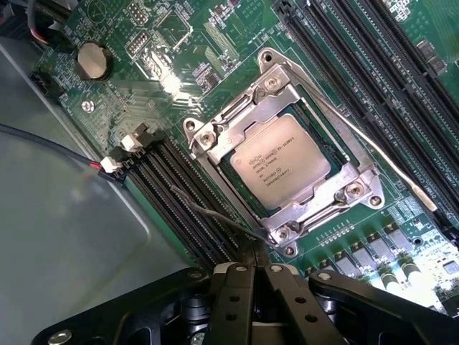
Query: To reach the white connector, which way would the green motherboard at (358, 65) need to slide across the image, right or left?
Result: Left
Query: Does the cpu measure over 2.9 centimeters across?
Result: Yep
Query: which way does the white connector need to move to get to the cpu? left or right?
Result: Right
Query: On the screen, to get to the green motherboard at (358, 65), which vertical direction does the white connector need to take?
Result: Up
Query: which way does the coin cell battery need to move to get to the cpu? left or right?
Result: Right
